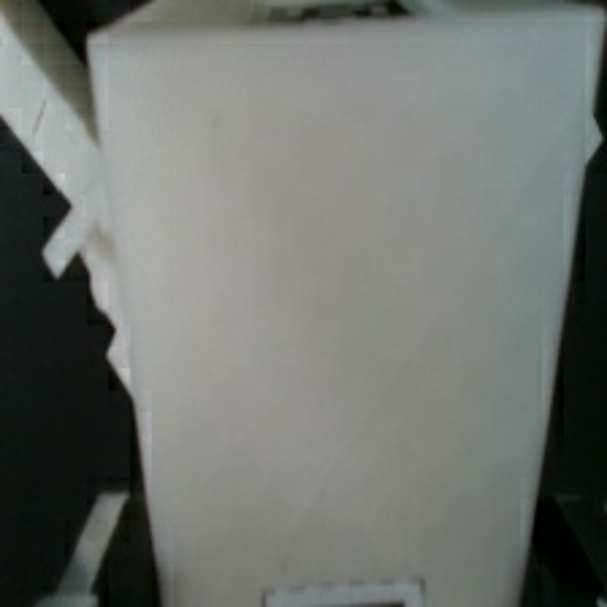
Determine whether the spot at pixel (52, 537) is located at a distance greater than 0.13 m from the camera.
Yes

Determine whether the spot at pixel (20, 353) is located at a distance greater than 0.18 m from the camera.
Yes

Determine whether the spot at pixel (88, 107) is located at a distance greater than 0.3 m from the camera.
No

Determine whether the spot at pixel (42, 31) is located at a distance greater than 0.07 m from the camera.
Yes

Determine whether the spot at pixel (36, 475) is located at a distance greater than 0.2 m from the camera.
Yes

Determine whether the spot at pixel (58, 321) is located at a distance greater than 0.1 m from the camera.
Yes

